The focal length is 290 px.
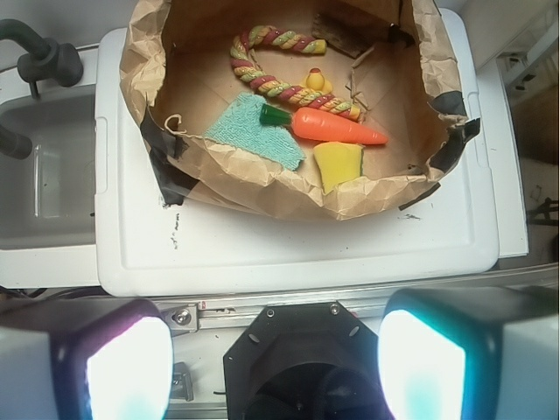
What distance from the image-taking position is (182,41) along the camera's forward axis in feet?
0.95

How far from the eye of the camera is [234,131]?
282 mm

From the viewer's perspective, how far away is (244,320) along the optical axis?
0.28m

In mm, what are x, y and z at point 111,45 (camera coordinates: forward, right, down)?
(301, -170, -186)

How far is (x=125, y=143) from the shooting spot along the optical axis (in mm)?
294

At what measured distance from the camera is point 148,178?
0.29 meters

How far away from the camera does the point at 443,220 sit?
291 millimetres

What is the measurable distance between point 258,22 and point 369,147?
0.18 metres

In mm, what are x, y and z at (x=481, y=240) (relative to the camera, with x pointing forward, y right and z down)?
(288, 225, 27)

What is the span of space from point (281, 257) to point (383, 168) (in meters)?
0.14

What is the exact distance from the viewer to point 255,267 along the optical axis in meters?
0.28

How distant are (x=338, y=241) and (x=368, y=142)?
102mm

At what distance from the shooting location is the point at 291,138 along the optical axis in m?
0.28

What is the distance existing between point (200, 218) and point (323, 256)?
12.8 cm

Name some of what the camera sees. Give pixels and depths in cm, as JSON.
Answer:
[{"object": "blue cloth", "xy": [255, 131], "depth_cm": 28.2}]
